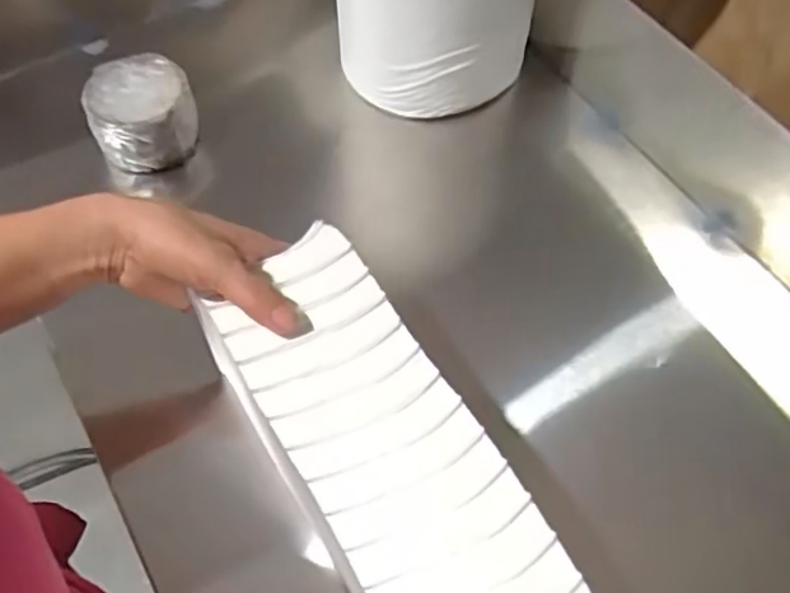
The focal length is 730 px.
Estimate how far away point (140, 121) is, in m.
0.588
